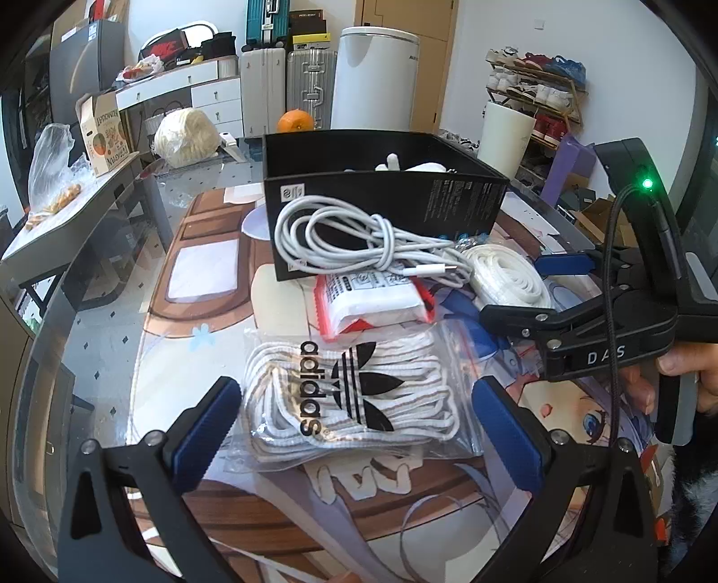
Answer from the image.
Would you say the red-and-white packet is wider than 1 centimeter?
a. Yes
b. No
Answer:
a.
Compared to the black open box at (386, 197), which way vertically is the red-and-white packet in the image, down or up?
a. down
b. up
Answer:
a.
